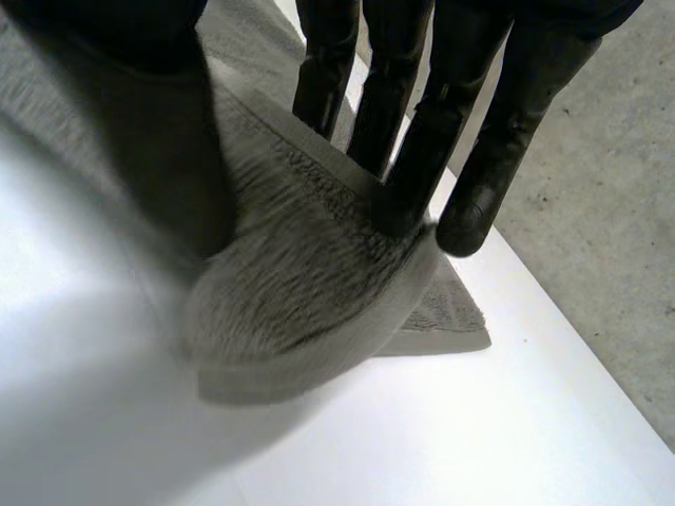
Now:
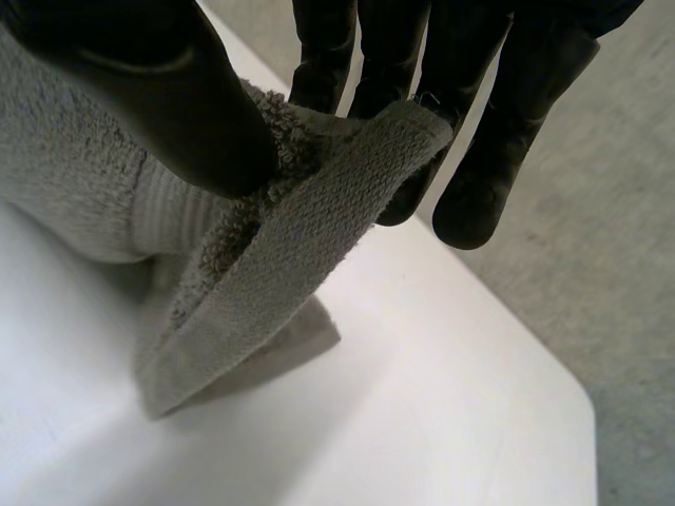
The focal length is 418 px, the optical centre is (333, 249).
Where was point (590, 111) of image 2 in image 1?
out of view
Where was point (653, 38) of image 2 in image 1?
out of view
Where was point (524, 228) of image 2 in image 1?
[664, 297]
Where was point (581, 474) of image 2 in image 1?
out of view
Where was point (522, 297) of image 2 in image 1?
[645, 381]
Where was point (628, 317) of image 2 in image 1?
out of view
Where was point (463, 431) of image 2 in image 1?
out of view
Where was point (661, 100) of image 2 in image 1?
out of view
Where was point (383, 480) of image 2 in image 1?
out of view
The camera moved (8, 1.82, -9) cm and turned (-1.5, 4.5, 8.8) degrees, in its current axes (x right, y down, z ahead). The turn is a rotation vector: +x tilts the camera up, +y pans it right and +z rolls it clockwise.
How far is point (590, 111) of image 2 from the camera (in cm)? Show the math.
In image 1: out of view, so can't triangulate
Depth ≈ 55.2 cm
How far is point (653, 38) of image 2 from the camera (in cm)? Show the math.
In image 1: out of view, so can't triangulate
Depth ≈ 50.3 cm
